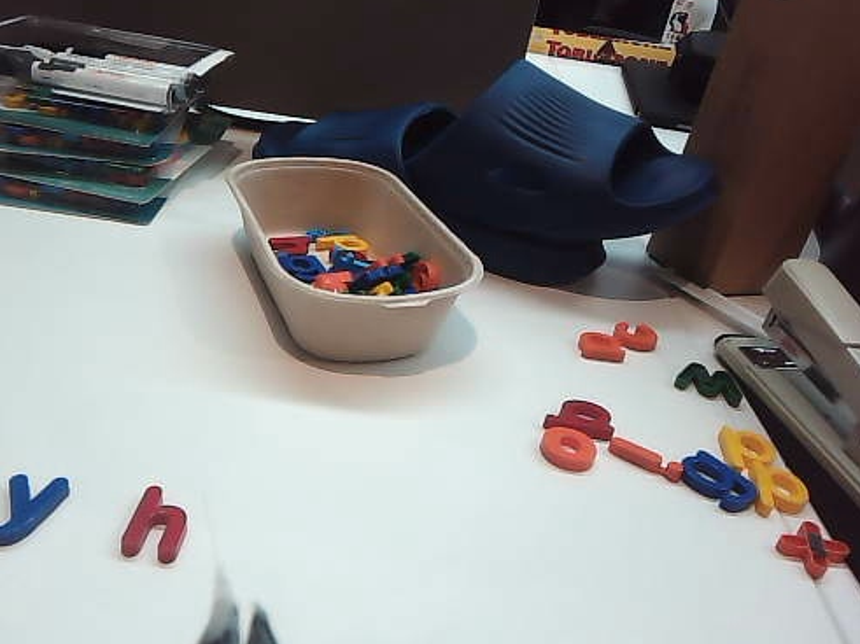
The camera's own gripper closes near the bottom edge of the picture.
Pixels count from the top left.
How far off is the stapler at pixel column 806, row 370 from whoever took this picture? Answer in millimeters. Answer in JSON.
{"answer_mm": 409}

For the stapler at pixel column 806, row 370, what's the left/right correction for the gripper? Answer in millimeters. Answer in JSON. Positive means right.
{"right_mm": 253}

